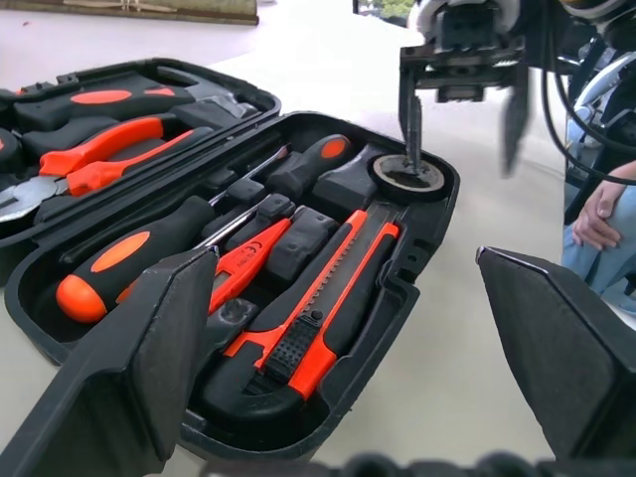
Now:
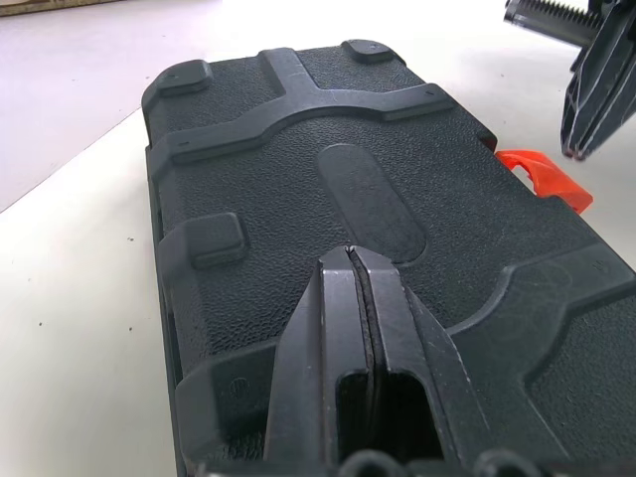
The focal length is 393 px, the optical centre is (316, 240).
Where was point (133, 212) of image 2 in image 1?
hidden
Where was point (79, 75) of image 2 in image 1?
[116, 57]
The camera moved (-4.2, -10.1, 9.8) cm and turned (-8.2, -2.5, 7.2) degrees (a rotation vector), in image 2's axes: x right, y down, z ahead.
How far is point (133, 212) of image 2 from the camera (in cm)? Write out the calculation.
Same point in image 1: hidden, so can't triangulate
Estimated depth: about 20.3 cm
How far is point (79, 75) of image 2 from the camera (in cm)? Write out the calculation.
Same point in image 1: (116, 57)
Lens distortion: small
Corrected for the turn = (116, 57) rotated by (8.2, 2.5, -7.2) degrees = (97, 17)
Disparity in y = 17 - 75 = -58 px
Pixels from centre = 17 - 240 = -223 px
Depth = (focal length * move down - pixels from centre * move ahead) / disparity = (393 * (-10.1) - (-223) * 9.8) / (-58) = (-3969.3 - (-2185.4)) / (-58) = -1783.9 / (-58) = 30.8 cm
